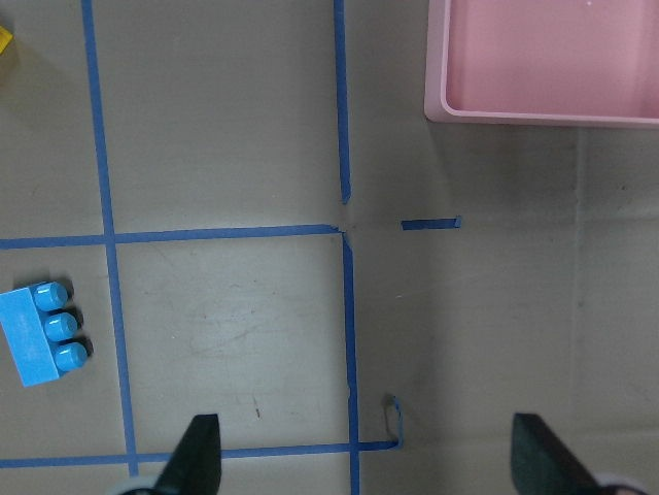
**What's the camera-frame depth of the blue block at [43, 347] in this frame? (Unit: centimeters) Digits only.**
46.8

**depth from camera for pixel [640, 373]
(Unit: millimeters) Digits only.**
519

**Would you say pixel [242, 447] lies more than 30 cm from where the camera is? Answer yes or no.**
Yes.

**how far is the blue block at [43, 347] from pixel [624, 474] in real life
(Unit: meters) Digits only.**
0.636

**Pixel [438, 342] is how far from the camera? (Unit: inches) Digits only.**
20.0

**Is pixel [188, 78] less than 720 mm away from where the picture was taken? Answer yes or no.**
Yes.

